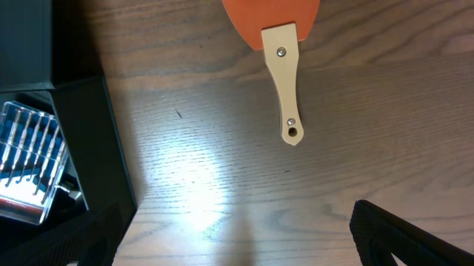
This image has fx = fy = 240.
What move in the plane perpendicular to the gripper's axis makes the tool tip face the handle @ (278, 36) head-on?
The alignment correction needed for the handle in the gripper's own frame is 4.1 centimeters to the right and 5.9 centimeters up.
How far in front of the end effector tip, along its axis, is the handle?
The forward distance from the fingertips along the gripper's pointing direction to the handle is 17.8 centimeters.
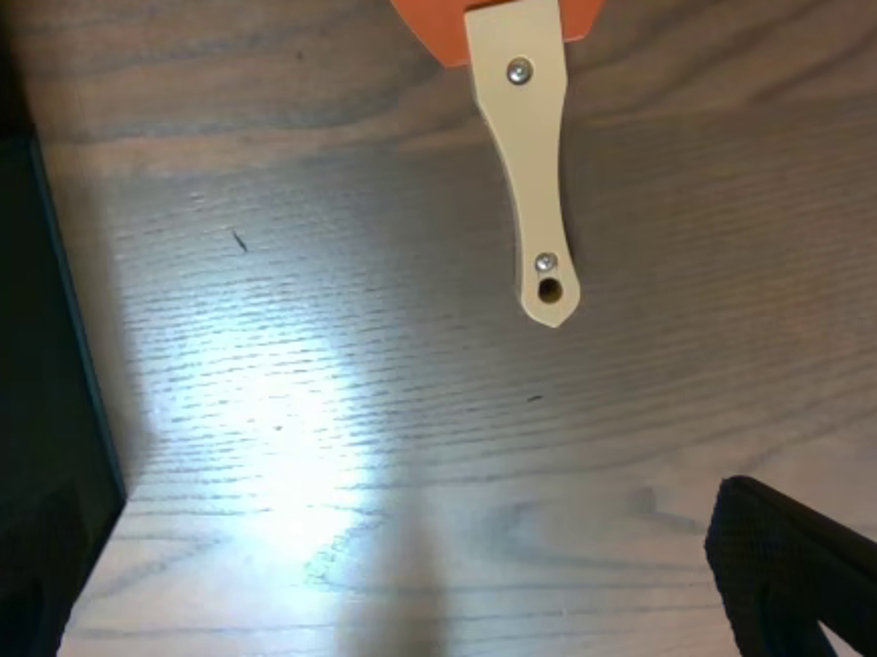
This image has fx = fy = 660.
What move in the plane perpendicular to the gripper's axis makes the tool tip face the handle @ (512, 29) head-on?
The alignment correction needed for the handle in the gripper's own frame is 4.1 centimeters to the right and 5.9 centimeters up.
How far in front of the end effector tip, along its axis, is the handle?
The forward distance from the fingertips along the gripper's pointing direction to the handle is 17.8 centimeters.
